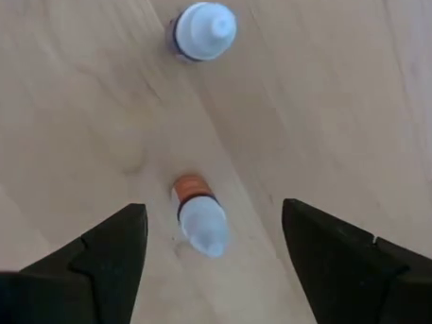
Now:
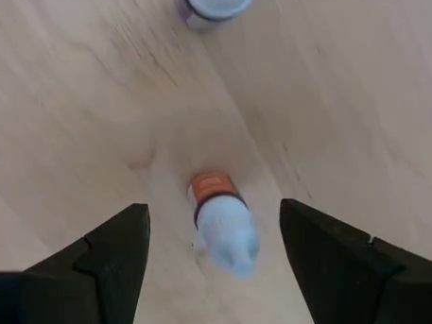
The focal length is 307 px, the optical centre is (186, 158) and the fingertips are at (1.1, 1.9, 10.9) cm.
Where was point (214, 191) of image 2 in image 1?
[194, 193]
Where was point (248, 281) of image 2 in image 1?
[220, 269]
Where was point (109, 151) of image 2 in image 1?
[105, 158]
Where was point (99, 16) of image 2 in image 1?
[103, 48]
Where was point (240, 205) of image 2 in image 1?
[214, 204]
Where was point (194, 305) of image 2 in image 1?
[173, 292]
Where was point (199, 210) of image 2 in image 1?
[181, 208]
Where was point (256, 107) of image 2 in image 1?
[228, 125]
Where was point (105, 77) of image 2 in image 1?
[105, 96]
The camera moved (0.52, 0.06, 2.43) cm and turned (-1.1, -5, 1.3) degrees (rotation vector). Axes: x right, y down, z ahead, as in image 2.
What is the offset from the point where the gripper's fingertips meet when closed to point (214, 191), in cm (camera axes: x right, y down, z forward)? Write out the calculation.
Same point in image 1: (194, 193)
Lens distortion: small
With the camera's turn undone = (194, 193) rotated by (1.1, 5, -1.3) degrees = (222, 187)
Shift in x = 222 - 214 = 8 px, too small to triangulate
Depth: about 10.7 cm
Right of the camera = (x - centre x) * depth / focal length = (214 - 186) * 10.7 / 307 = 1.0 cm
Down from the camera = (y - centre y) * depth / focal length = (191 - 158) * 10.7 / 307 = 1.2 cm
Offset = (right, down, depth) - fingertips = (1.0, 1.2, 10.7) - (1.1, 1.9, 10.9) = (-0.1, -0.7, -0.2) cm
Is that point where the fingertips would close? yes
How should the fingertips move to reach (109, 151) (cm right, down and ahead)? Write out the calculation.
Same point in image 1: (105, 158)
Lens distortion: small
With the camera's turn undone = (105, 158) rotated by (1.1, 5, -1.3) degrees = (133, 154)
Shift in x = 133 - 109 = 24 px
Pixels from centre = 133 - 186 = -53 px
Depth = (focal length * move right - pixels from centre * move ahead) / shift = (307 * 0.52 - (-53) * 2.43) / 24 = (159.64 - (-128.79)) / 24 = 288.43 / 24 = 12.0 cm
Right of the camera = (x - centre x) * depth / focal length = (109 - 186) * 12.0 / 307 = -3.0 cm
Down from the camera = (y - centre y) * depth / focal length = (151 - 158) * 12.0 / 307 = -0.3 cm
Offset = (right, down, depth) - fingertips = (-3.0, -0.3, 12.0) - (1.1, 1.9, 10.9) = (-4.1, -2.2, 1.1) cm
Is that point where the fingertips would close? no
